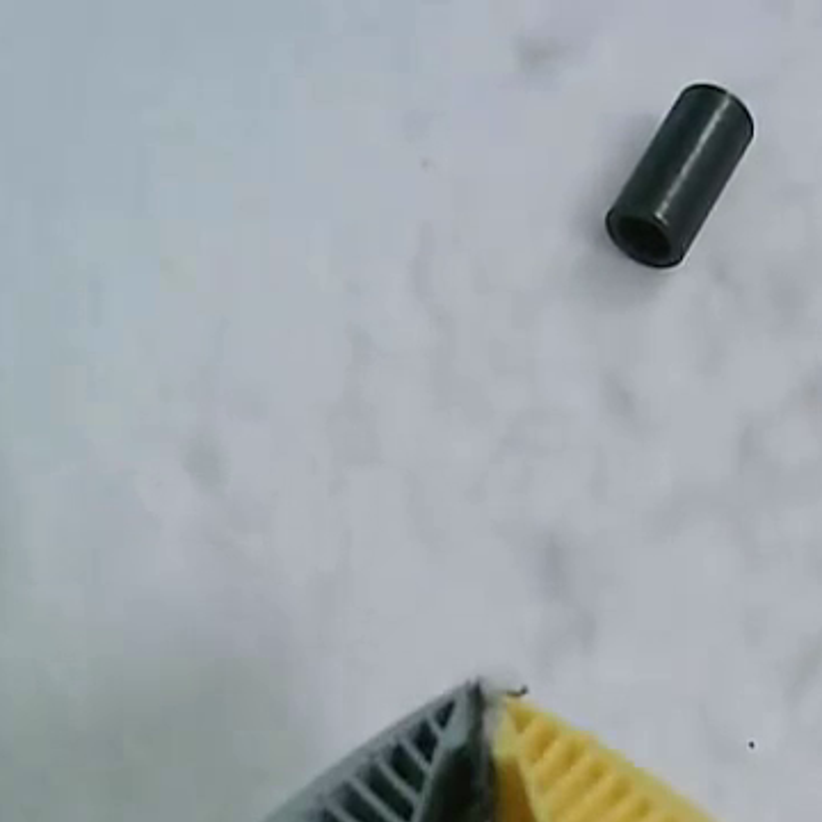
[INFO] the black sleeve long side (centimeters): 3.5
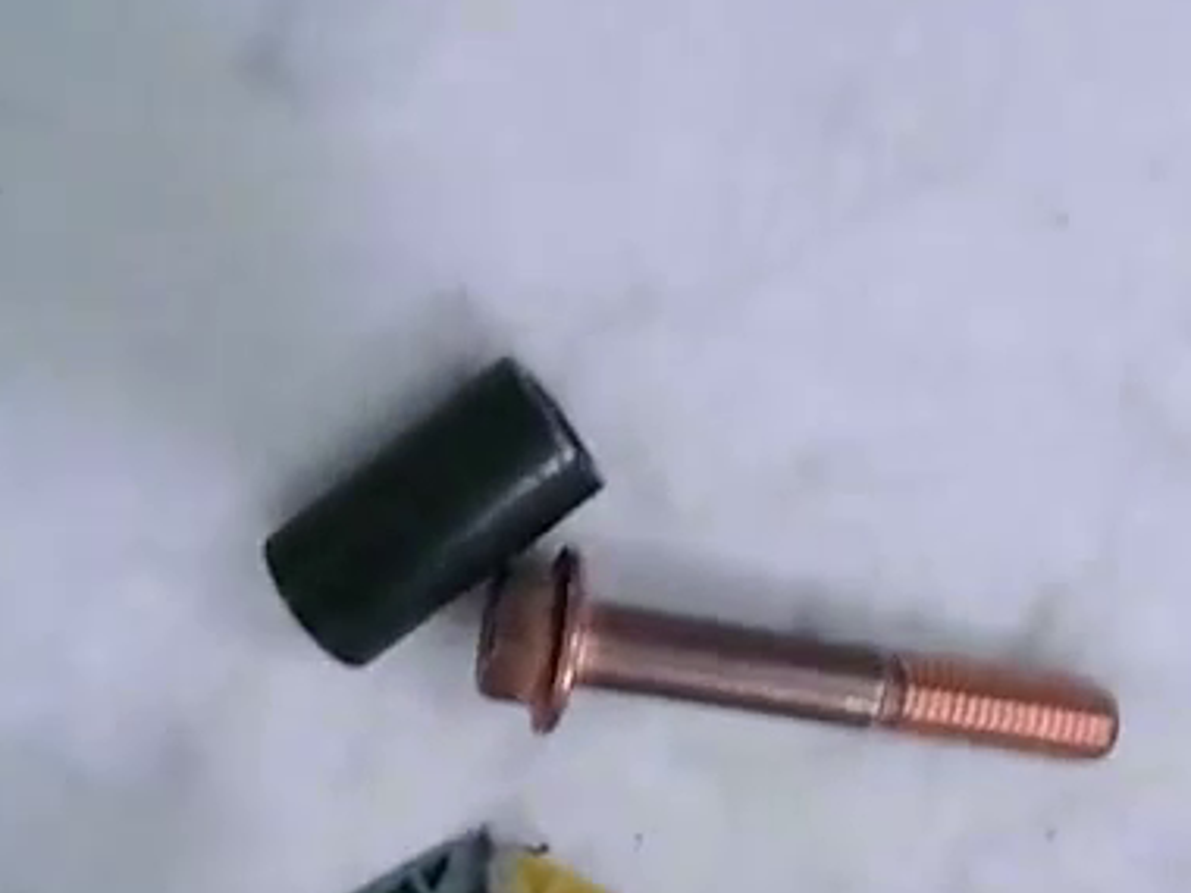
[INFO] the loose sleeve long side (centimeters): 3.3
